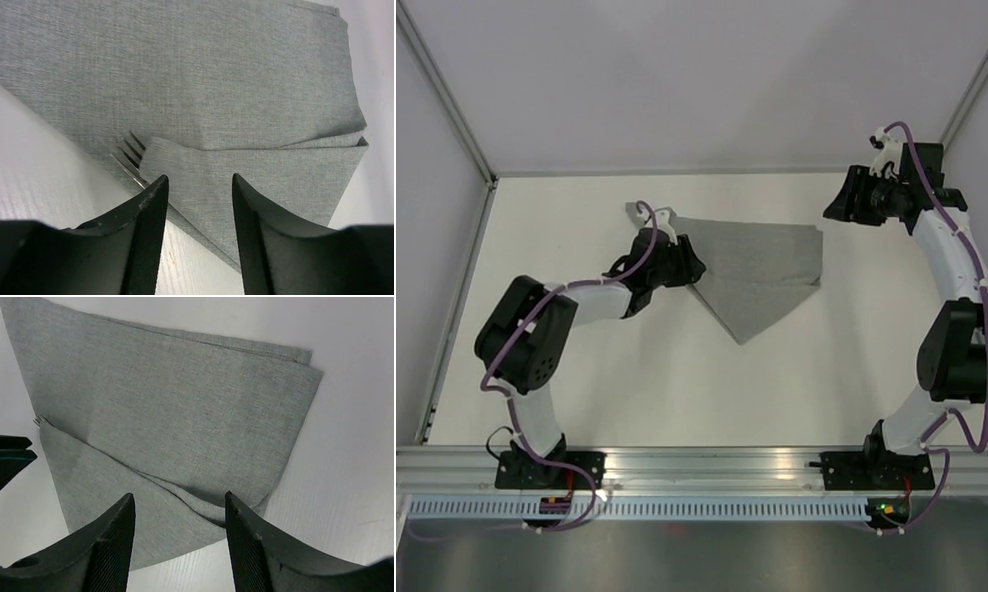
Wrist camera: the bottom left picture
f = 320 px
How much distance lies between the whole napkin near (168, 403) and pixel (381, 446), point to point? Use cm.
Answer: Roughly 21.6 centimeters.
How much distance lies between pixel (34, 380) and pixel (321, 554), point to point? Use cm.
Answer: Roughly 47.9 centimeters.
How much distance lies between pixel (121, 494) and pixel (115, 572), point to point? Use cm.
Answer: Roughly 29.9 centimeters.
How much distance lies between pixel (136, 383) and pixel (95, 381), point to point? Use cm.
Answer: Roughly 6.4 centimeters.
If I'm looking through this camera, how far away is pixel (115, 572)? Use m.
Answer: Looks like 0.097 meters.
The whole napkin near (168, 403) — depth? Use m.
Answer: Depth: 0.367 meters.
